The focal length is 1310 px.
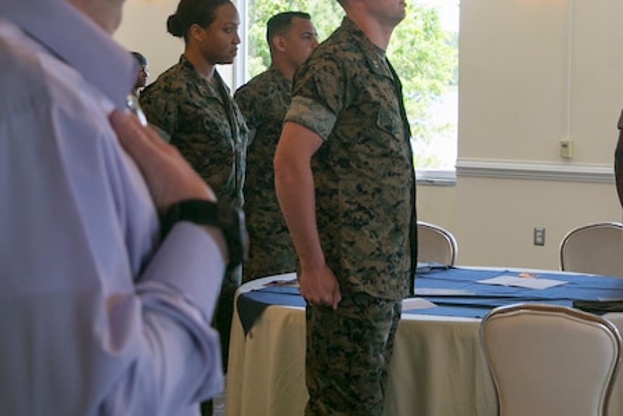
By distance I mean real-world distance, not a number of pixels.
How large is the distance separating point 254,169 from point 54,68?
5132 mm

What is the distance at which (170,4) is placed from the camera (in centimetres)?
1131

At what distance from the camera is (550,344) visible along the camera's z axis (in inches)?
137

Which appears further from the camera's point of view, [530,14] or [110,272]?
[530,14]

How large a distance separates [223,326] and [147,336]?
408cm

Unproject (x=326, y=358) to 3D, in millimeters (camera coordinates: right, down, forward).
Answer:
(44, 433, 3772)

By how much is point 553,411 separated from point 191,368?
8.50 feet

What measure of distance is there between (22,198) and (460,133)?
9130 mm

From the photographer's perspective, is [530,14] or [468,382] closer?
[468,382]

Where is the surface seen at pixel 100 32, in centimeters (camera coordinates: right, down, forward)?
(-19, -16, 119)

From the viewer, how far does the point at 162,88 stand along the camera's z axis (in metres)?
5.10

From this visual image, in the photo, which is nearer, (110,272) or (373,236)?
(110,272)

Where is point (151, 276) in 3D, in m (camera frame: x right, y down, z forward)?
(-0.13, 0.06, 1.09)

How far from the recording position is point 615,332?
3433mm

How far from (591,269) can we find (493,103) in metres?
4.37

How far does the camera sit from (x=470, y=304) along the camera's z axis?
4323 mm

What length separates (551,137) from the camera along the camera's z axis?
9.63 m

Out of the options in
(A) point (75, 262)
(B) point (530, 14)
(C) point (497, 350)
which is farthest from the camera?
(B) point (530, 14)

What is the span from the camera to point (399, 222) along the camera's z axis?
12.2 feet

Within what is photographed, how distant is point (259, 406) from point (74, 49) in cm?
324

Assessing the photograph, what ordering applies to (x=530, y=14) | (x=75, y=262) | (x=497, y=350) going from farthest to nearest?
(x=530, y=14) > (x=497, y=350) > (x=75, y=262)

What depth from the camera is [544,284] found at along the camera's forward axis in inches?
185

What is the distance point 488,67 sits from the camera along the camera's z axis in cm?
988
